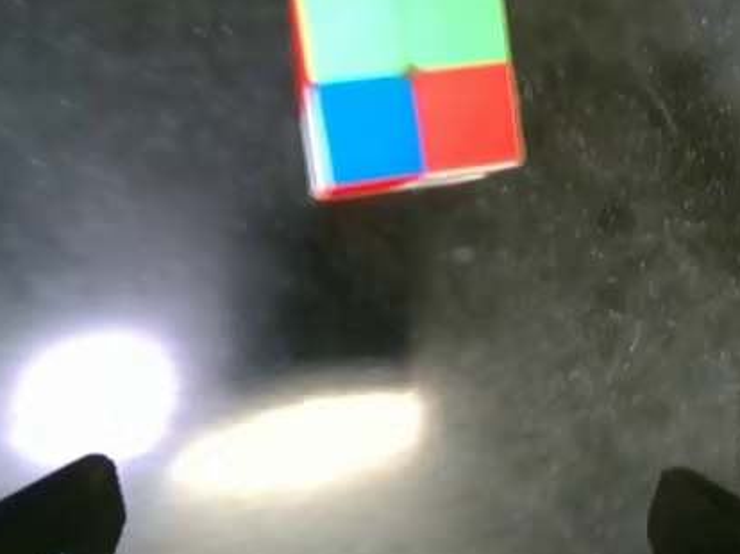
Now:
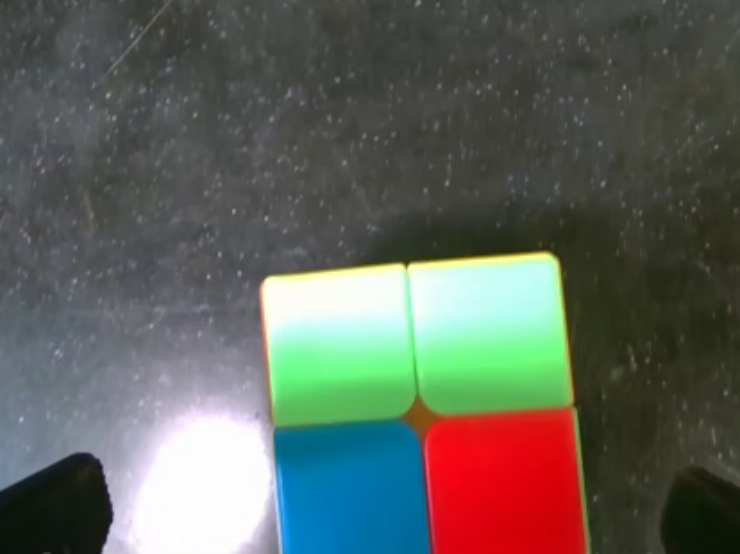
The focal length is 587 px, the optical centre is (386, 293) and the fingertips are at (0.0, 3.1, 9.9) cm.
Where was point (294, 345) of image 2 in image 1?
[322, 27]
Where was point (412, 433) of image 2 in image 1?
[405, 83]
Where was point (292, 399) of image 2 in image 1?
[324, 65]
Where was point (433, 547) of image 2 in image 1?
[423, 157]
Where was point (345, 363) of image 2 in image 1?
[359, 38]
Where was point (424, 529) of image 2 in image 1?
[417, 145]
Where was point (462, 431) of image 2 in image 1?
[437, 79]
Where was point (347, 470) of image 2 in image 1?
[365, 111]
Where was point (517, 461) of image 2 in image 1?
[474, 98]
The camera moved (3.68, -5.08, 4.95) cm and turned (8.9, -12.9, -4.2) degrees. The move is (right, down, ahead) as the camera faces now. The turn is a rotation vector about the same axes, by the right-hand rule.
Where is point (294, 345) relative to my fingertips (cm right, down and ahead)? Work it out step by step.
Match in image 1: (322, 27)
Lens distortion: small
Corrected for the turn = (322, 27) rotated by (-8.9, 12.9, 4.2) degrees = (470, 131)
Disparity in y = 131 − 345 = -214 px
Pixels from centre = 131 − 293 = -162 px
Depth = (focal length × move down − pixels from centre × move ahead) ÷ disparity = (587 × (-5.08) − (-162) × 4.95) ÷ (-214) = (-2981.96 − (-801.9)) ÷ (-214) = -2180.06 ÷ (-214) = 10.2 cm
Right of the camera = (x − centre x) × depth ÷ focal length = (294 − 386) × 10.2 ÷ 587 = -1.6 cm
Down from the camera = (y − centre y) × depth ÷ focal length = (345 − 293) × 10.2 ÷ 587 = 0.9 cm
Offset = (right, down, depth) − fingertips = (-1.6, 0.9, 10.2) − (0.0, 3.1, 9.9) = (-1.6, -2.2, 0.3) cm
Between the fingers? maybe
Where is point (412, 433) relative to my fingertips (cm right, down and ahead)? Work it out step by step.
Match in image 1: (405, 83)
Lens distortion: small
Corrected for the turn = (405, 83) rotated by (-8.9, 12.9, 4.2) degrees = (549, 183)
Disparity in y = 183 − 433 = -250 px
Pixels from centre = 183 − 293 = -110 px
Depth = (focal length × move down − pixels from centre × move ahead) ÷ disparity = (587 × (-5.08) − (-110) × 4.95) ÷ (-250) = (-2981.96 − (-544.5)) ÷ (-250) = -2437.46 ÷ (-250) = 9.7 cm
Right of the camera = (x − centre x) × depth ÷ focal length = (412 − 386) × 9.7 ÷ 587 = 0.4 cm
Down from the camera = (y − centre y) × depth ÷ focal length = (433 − 293) × 9.7 ÷ 587 = 2.3 cm
Offset = (right, down, depth) − fingertips = (0.4, 2.3, 9.7) − (0.0, 3.1, 9.9) = (0.4, -0.8, -0.2) cm
Between the fingers? yes
